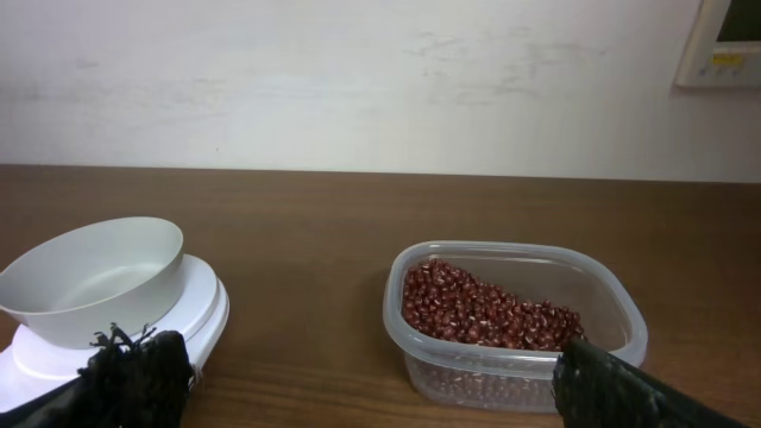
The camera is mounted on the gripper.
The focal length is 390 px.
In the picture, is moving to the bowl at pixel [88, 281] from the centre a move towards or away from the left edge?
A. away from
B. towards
B
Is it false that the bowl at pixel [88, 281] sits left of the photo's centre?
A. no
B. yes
A
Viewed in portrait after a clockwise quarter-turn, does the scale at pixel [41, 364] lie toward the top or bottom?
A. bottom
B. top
B
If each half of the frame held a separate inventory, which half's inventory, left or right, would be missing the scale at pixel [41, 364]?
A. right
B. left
A
